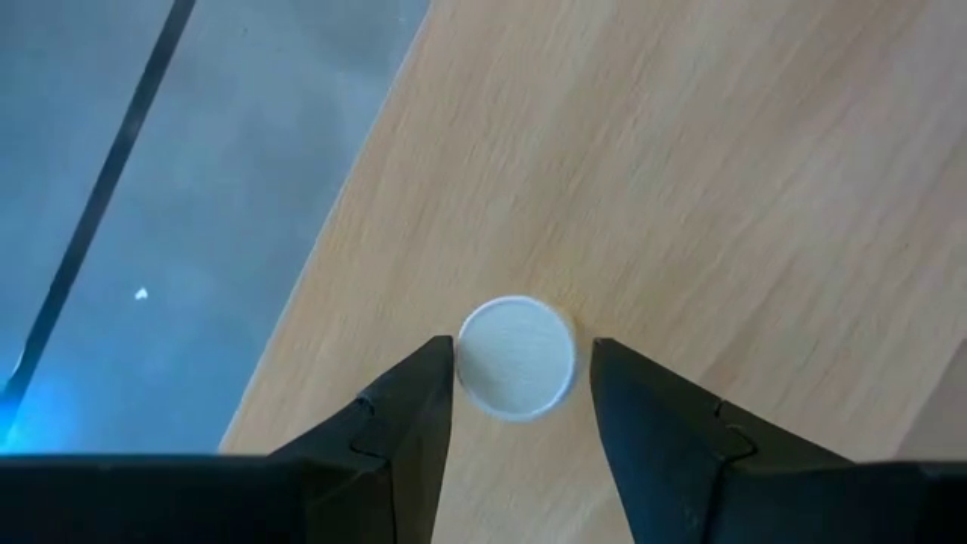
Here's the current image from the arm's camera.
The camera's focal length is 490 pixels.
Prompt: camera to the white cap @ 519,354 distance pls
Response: Looks like 97 millimetres.

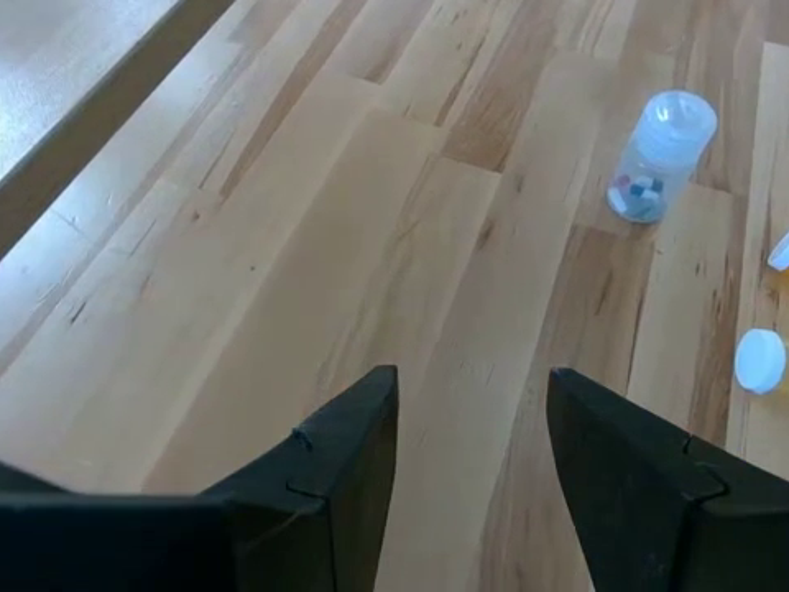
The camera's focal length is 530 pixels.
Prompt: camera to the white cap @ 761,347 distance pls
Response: Looks like 227 millimetres.

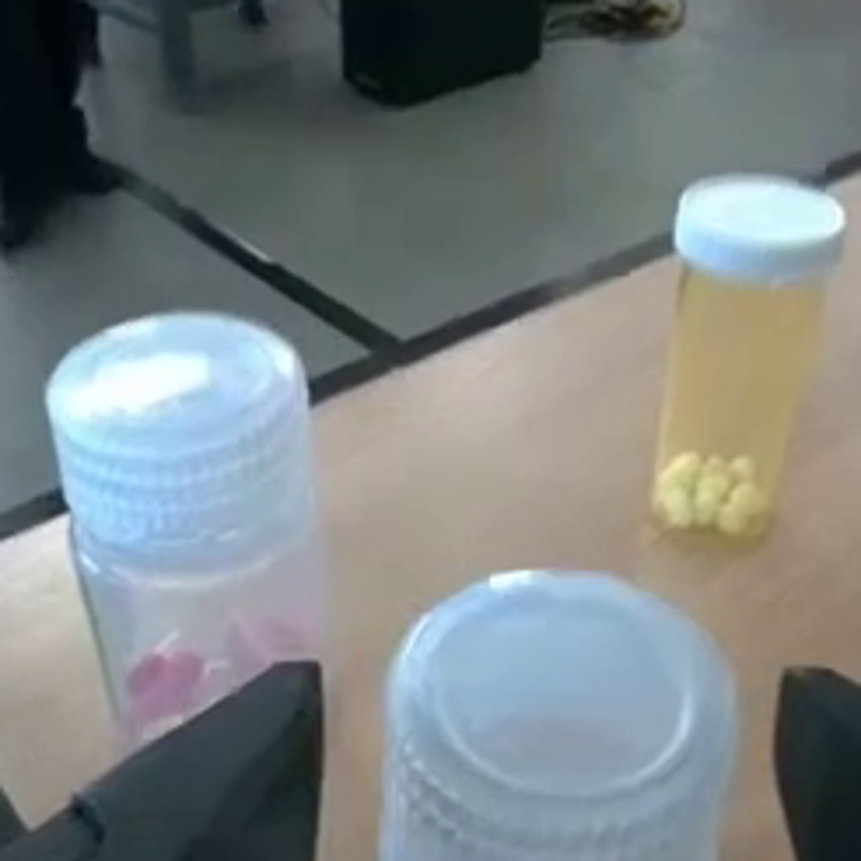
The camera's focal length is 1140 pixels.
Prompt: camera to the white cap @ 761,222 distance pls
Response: Looks like 178 millimetres.

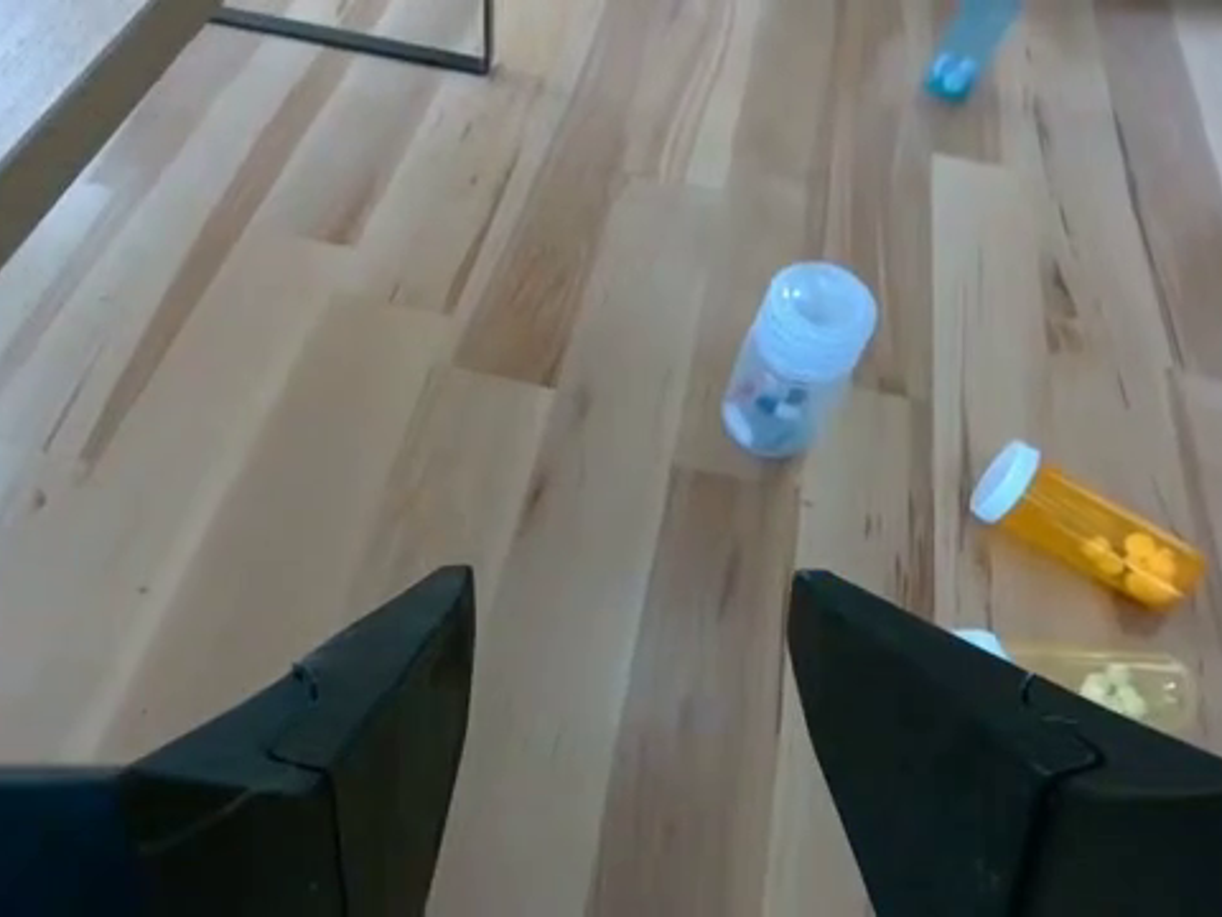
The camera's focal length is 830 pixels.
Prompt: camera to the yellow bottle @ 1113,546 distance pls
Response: Looks like 253 millimetres.

